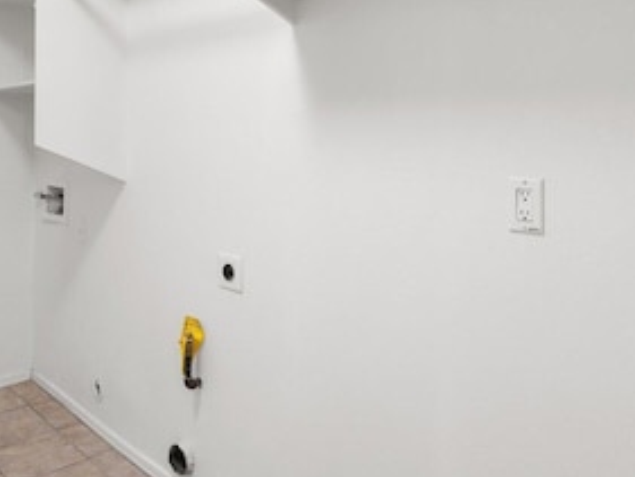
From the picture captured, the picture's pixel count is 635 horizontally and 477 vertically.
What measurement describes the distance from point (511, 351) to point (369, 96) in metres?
0.69

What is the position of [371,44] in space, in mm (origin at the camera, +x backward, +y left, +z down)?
(-1561, -135, -512)

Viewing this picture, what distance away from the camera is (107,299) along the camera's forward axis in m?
2.60

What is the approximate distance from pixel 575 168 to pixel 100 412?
7.39 feet

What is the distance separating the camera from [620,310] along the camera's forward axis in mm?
1278

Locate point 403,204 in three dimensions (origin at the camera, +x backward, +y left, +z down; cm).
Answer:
(-156, -20, -9)

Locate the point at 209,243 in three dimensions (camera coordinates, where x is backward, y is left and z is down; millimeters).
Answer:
(-2073, 382, 8)

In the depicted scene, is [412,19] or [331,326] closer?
[412,19]

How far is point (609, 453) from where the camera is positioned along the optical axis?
134cm

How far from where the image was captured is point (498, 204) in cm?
141

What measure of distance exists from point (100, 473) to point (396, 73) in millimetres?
1929

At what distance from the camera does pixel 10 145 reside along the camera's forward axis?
2.95 m

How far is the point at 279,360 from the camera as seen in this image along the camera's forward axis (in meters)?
1.91

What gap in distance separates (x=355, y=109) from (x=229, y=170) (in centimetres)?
54

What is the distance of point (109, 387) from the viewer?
2.64m

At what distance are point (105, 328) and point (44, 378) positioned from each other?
0.79 m

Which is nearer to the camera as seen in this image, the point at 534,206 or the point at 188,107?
the point at 534,206

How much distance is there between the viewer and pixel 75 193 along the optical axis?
275 cm

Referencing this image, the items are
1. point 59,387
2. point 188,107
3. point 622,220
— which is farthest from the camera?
point 59,387

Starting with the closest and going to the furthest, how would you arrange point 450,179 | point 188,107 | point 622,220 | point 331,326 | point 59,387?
point 622,220
point 450,179
point 331,326
point 188,107
point 59,387

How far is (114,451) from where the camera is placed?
2.62 meters

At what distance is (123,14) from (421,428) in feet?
5.98

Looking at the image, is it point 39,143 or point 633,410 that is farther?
point 39,143
